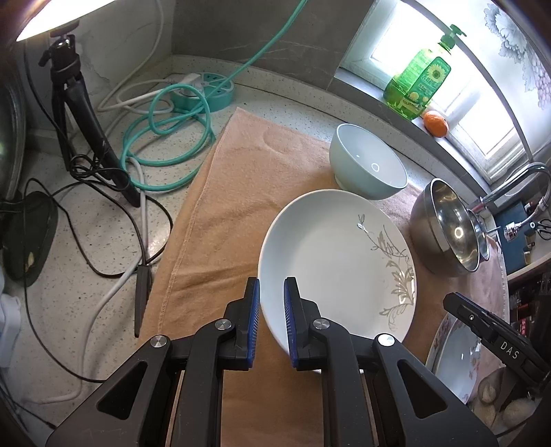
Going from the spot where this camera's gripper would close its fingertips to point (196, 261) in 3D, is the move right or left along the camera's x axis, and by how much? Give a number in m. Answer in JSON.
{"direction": "left", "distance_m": 0.064}

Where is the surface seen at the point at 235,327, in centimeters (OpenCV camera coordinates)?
(-1.4, 3.9, 7.7)

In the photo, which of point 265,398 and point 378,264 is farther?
point 378,264

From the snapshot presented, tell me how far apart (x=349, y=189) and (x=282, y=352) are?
18.8cm

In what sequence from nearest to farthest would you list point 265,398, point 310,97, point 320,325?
point 320,325 → point 265,398 → point 310,97

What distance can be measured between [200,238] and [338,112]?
0.40 m

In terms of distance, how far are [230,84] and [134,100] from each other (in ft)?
0.64

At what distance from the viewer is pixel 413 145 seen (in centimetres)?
40.9

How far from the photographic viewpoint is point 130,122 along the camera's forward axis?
259 millimetres

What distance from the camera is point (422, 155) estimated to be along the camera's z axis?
0.42 m

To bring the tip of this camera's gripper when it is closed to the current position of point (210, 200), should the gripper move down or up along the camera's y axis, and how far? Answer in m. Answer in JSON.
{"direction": "up", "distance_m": 0.061}

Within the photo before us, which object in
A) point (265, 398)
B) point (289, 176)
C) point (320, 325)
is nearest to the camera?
point (320, 325)

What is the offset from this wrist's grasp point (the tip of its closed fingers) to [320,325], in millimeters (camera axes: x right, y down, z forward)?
(20, 3, -55)

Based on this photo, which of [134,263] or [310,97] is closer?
[134,263]

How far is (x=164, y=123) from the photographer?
0.24 metres

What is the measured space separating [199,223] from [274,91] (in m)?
0.35

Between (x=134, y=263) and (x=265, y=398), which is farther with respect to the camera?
(x=134, y=263)

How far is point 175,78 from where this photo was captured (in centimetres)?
33.4

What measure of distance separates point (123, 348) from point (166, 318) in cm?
7.7

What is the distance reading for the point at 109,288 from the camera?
6.54 inches

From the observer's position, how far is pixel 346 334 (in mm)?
69

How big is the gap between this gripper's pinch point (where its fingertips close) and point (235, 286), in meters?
0.06

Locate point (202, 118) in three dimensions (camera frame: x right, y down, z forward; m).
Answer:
(-0.112, -0.178, 0.297)

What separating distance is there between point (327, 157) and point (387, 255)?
0.16 metres

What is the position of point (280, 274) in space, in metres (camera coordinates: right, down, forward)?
(0.008, 0.039, 0.177)

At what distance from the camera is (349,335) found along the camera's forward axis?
0.07 meters

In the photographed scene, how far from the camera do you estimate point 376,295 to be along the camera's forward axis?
0.20 metres
